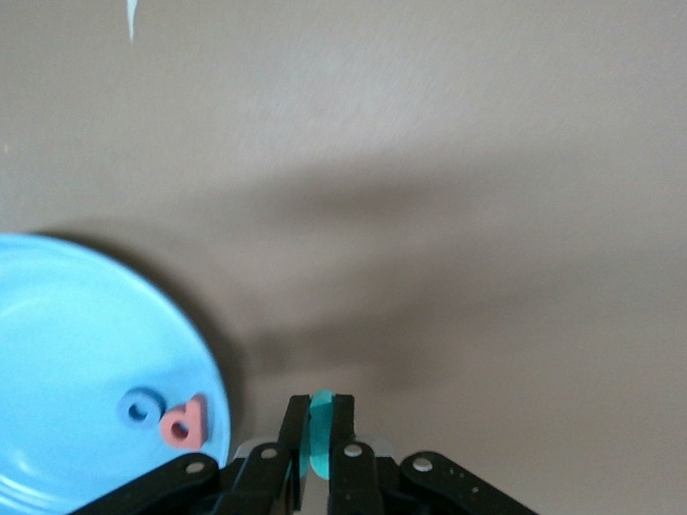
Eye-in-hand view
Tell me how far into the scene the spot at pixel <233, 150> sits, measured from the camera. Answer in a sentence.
The camera sees the spot at pixel <233, 150> at a depth of 0.208 meters.
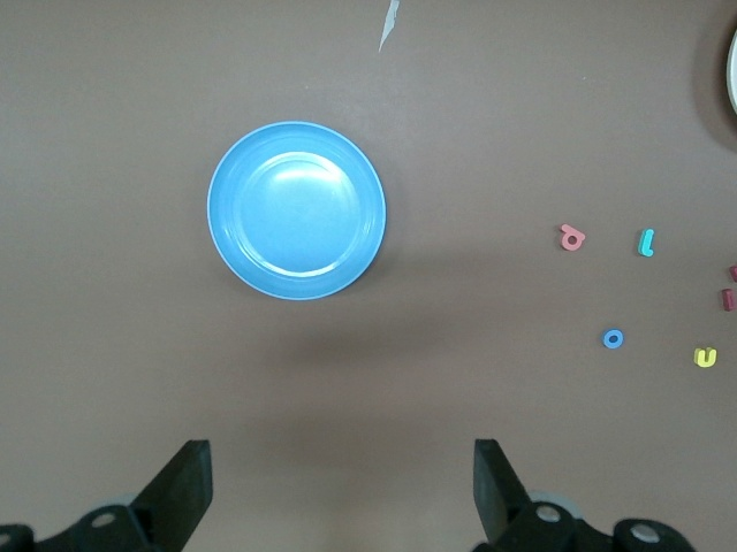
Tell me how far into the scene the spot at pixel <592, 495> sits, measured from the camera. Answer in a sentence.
The camera sees the spot at pixel <592, 495> at a depth of 0.609 meters.
